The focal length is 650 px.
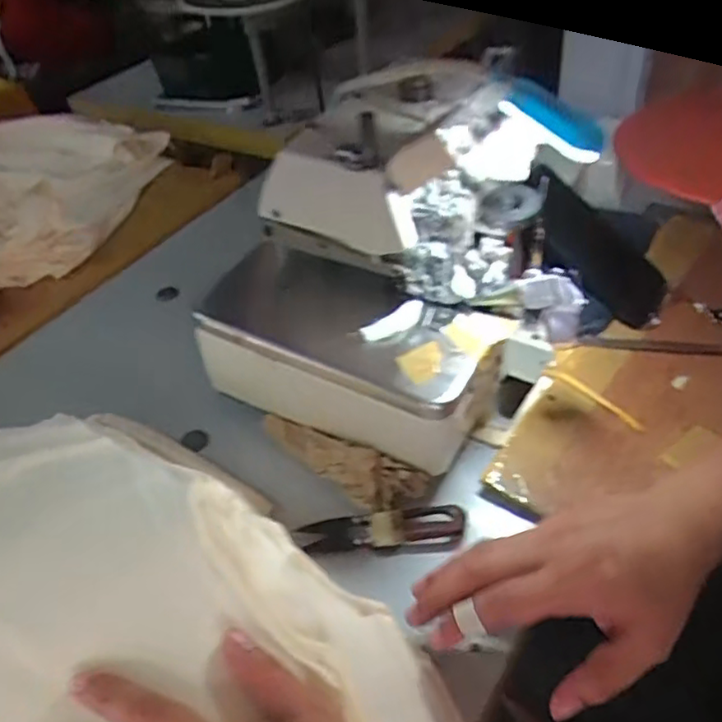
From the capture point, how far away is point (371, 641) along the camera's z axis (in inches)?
14.40

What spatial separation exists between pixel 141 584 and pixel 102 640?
32 millimetres

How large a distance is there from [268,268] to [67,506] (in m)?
0.236

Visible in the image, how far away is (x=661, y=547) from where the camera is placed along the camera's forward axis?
348 mm

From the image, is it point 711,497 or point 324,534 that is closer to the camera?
point 711,497

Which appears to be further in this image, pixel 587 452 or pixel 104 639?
pixel 587 452

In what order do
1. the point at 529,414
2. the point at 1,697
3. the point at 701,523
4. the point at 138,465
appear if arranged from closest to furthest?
the point at 1,697, the point at 701,523, the point at 138,465, the point at 529,414

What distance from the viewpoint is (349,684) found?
33.6 cm

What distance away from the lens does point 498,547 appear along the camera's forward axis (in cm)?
37.0

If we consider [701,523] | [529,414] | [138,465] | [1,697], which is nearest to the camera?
[1,697]

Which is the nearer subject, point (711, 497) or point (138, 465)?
point (711, 497)

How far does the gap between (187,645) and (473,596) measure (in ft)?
0.494

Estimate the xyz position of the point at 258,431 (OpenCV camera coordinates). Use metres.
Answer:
(-0.082, 0.056, 0.519)

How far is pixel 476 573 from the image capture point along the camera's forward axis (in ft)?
1.169

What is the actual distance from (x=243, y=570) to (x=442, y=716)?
134 millimetres

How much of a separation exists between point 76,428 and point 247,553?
6.84 inches

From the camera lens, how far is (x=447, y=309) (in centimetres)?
47.2

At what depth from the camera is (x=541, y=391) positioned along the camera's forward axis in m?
0.523

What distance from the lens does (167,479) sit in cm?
41.9

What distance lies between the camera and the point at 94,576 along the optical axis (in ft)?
1.149

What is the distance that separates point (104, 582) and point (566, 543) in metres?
0.250

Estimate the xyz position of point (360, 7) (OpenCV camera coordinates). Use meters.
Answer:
(0.000, -0.411, 0.754)

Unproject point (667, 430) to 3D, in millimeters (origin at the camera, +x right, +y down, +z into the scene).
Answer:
(233, 53, 493)
